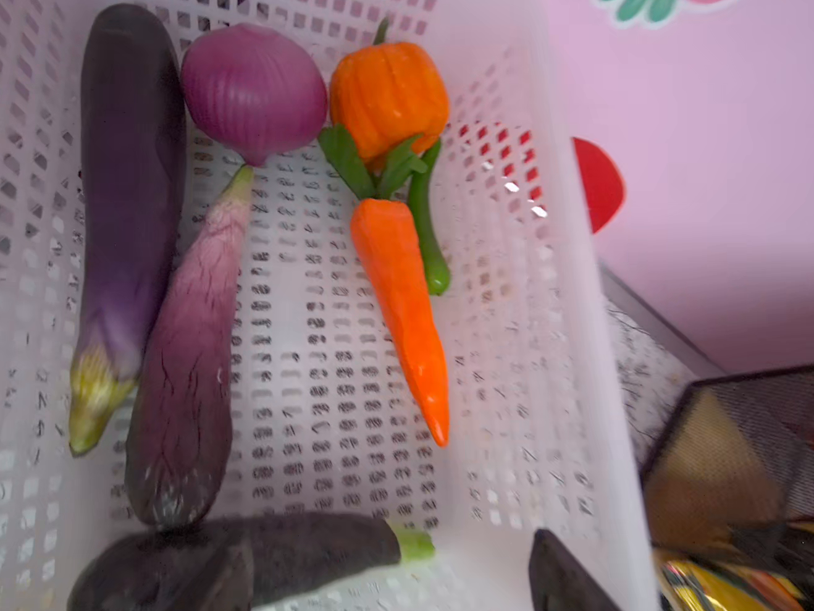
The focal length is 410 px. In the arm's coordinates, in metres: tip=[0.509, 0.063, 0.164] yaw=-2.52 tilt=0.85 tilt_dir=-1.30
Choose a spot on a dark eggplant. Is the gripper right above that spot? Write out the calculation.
Dark eggplant: pixel (306, 548)
Going straight down, the gripper lands at: (291, 501)
Error right in the picture ~ 0.003 m
Error up in the picture ~ -0.016 m
Picture right, in the arm's axes = (cos(yaw), sin(yaw)) = (cos(-2.52), sin(-2.52)) = (-0.813, -0.582)
Picture up, in the arm's axes = (-sin(yaw), cos(yaw)) = (0.582, -0.813)
Move = error right * picture right + error up * picture up = 0.003 * (-0.813, -0.582) + (-0.016) * (0.582, -0.813) = (-0.012, 0.011) m
Goal = tip + move = (0.509, 0.063) + (-0.012, 0.011) = (0.497, 0.074) m
Length of the move = sqrt((-0.012)**2 + 0.011**2) = 0.016 m
Lined up (within 0.02 m)? 0.016 < 0.02, so yes
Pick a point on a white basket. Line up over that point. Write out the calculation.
White basket: pixel (524, 248)
Going straight down, the gripper lands at: (291, 501)
Error right in the picture ~ 0.103 m
Error up in the picture ~ 0.119 m
Picture right, in the arm's axes = (cos(yaw), sin(yaw)) = (cos(-2.52), sin(-2.52)) = (-0.813, -0.582)
Picture up, in the arm's axes = (-sin(yaw), cos(yaw)) = (0.582, -0.813)
Move = error right * picture right + error up * picture up = 0.103 * (-0.813, -0.582) + 0.119 * (0.582, -0.813) = (-0.014, -0.157) m
Goal = tip + move = (0.509, 0.063) + (-0.014, -0.157) = (0.495, -0.094) m
Length of the move = sqrt((-0.014)**2 + (-0.157)**2) = 0.158 m
Lined up before the move (within 0.02 m)? 0.158 >= 0.02, so no
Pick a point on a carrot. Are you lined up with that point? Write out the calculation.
Carrot: pixel (405, 311)
Going straight down, the gripper lands at: (291, 501)
Error right in the picture ~ 0.053 m
Error up in the picture ~ 0.094 m
Picture right, in the arm's axes = (cos(yaw), sin(yaw)) = (cos(-2.52), sin(-2.52)) = (-0.813, -0.582)
Picture up, in the arm's axes = (-sin(yaw), cos(yaw)) = (0.582, -0.813)
Move = error right * picture right + error up * picture up = 0.053 * (-0.813, -0.582) + 0.094 * (0.582, -0.813) = (0.012, -0.107) m
Goal = tip + move = (0.509, 0.063) + (0.012, -0.107) = (0.521, -0.044) m
Length of the move = sqrt(0.012**2 + (-0.107)**2) = 0.108 m
Lined up (within 0.02 m)? 0.108 >= 0.02, so no
